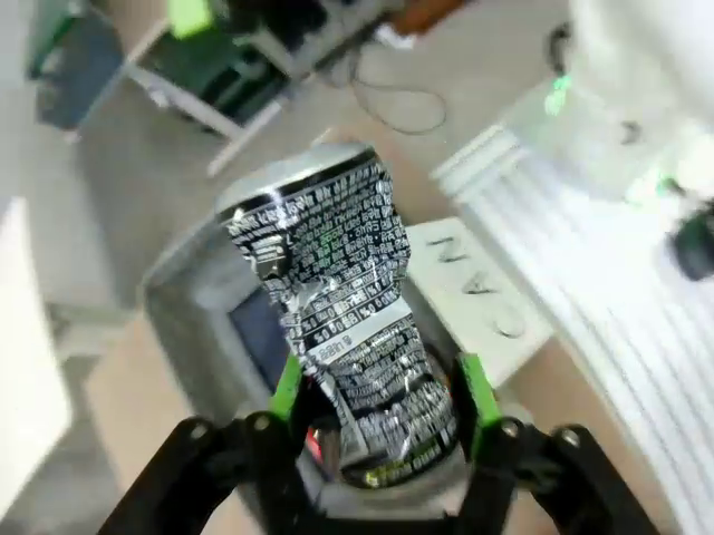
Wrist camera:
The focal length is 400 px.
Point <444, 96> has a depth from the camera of 123.9 centimetres.
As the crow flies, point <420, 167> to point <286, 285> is 29.1 centimetres.
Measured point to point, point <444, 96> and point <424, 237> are 112.2 centimetres apart.
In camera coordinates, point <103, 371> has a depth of 51.5 centimetres.
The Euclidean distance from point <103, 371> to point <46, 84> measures 99.5 centimetres.
